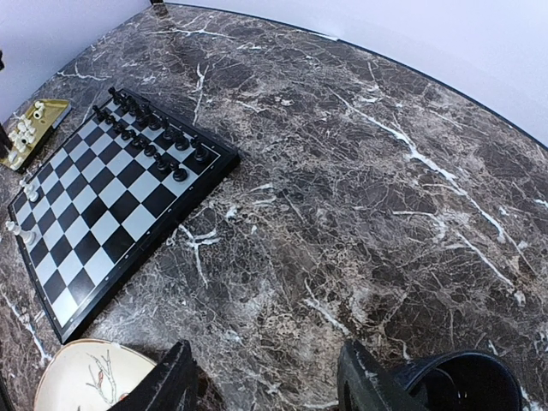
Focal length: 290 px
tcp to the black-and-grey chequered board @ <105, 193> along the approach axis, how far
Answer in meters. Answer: 0.23 m
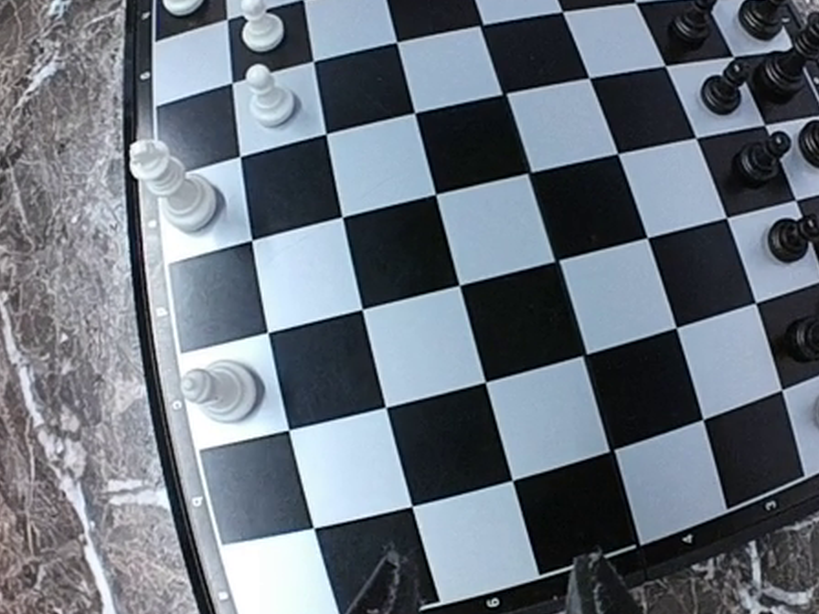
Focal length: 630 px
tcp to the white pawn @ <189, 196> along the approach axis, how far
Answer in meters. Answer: 0.11 m
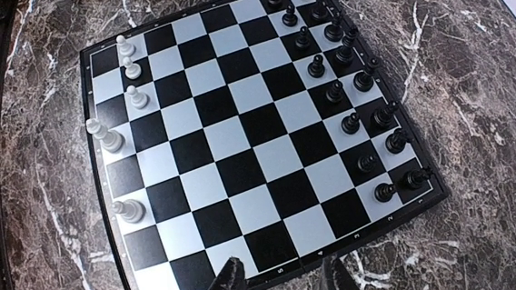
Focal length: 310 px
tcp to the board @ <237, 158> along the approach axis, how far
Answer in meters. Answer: 0.15 m
